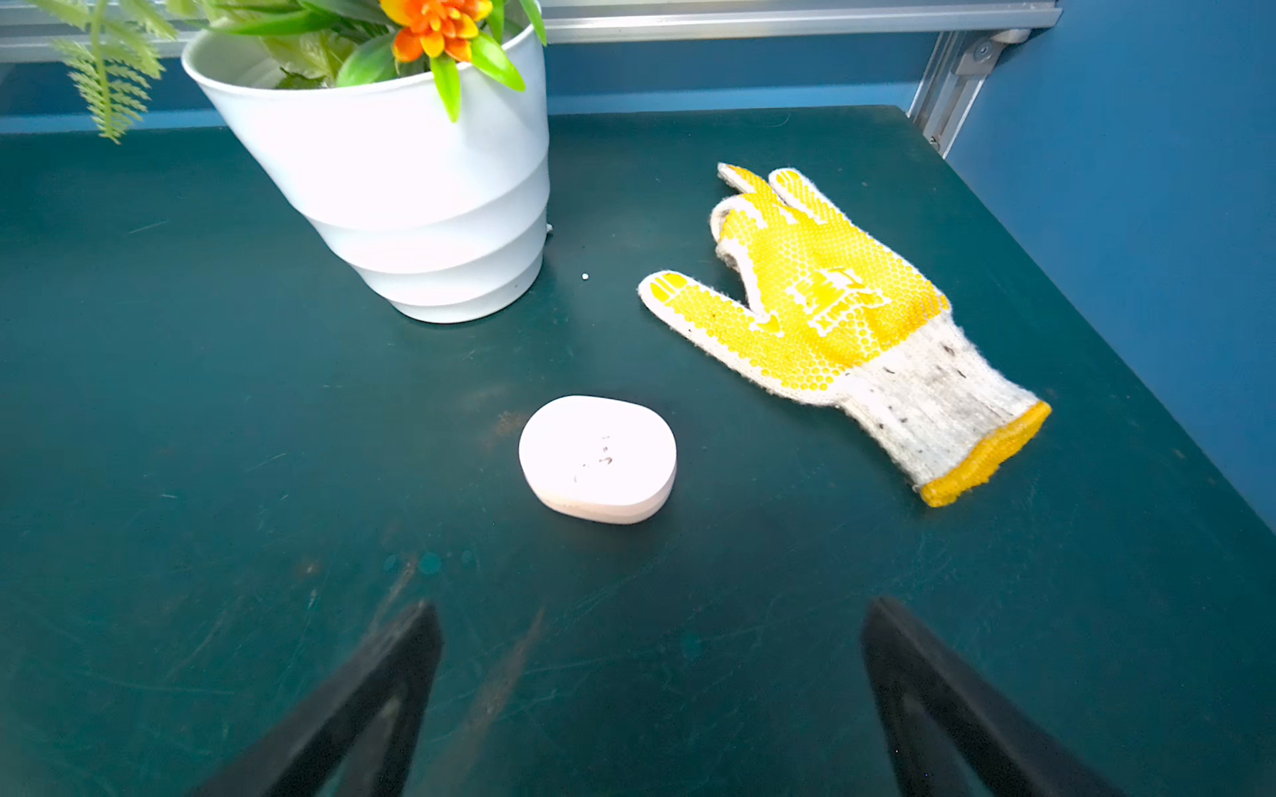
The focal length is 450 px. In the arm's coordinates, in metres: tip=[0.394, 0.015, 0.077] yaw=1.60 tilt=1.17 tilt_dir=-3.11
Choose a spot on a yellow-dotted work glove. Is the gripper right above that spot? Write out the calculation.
Yellow-dotted work glove: at (844, 333)
Spot straight below the gripper: (638, 670)
Offset right in the picture ≈ 0.099 m
Offset up in the picture ≈ 0.125 m
Picture right, in the arm's axes = (cos(yaw), sin(yaw)) = (cos(1.60), sin(1.60)) = (-0.029, 1.000)
Picture up, in the arm's axes = (-sin(yaw), cos(yaw)) = (-1.000, -0.029)
Move = offset right * picture right + offset up * picture up = 0.099 * (-0.029, 1.000) + 0.125 * (-1.000, -0.029) = (-0.128, 0.095) m
Target = tip + move = (0.394, 0.015) + (-0.128, 0.095) = (0.266, 0.110) m
Length of the move = sqrt((-0.128)^2 + 0.095^2) = 0.159 m
Lined up (within 0.02 m)? 0.159 >= 0.02, so no
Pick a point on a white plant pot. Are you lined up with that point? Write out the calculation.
White plant pot: at (423, 194)
Spot straight below the gripper: (638, 670)
Offset right in the picture ≈ -0.087 m
Offset up in the picture ≈ 0.145 m
Picture right, in the arm's axes = (cos(yaw), sin(yaw)) = (cos(1.60), sin(1.60)) = (-0.029, 1.000)
Picture up, in the arm's axes = (-sin(yaw), cos(yaw)) = (-1.000, -0.029)
Move = offset right * picture right + offset up * picture up = -0.087 * (-0.029, 1.000) + 0.145 * (-1.000, -0.029) = (-0.142, -0.091) m
Target = tip + move = (0.394, 0.015) + (-0.142, -0.091) = (0.252, -0.076) m
Length of the move = sqrt((-0.142)^2 + (-0.091)^2) = 0.169 m
Lined up (within 0.02 m)? 0.169 >= 0.02, so no
